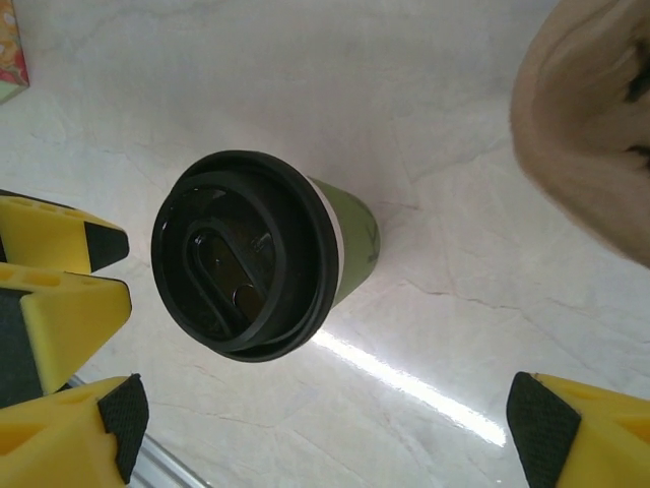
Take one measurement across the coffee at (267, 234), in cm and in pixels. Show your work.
Physical size ≈ 7.8 cm
Edge pixels: (211, 349), (299, 172)
Size in the image = √((299 − 211)² + (349 − 172)²) = 198 px
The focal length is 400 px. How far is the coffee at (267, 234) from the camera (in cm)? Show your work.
Distance from the camera = focal length × physical size ÷ size in the image = 400 × 7.8 ÷ 198 = 15.8 cm
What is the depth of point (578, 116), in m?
0.146
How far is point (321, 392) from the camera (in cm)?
28.5
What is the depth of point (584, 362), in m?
0.215
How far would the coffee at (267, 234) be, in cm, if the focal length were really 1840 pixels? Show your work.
Distance from the camera = focal length × physical size ÷ size in the image = 1840 × 7.8 ÷ 198 = 72.5 cm
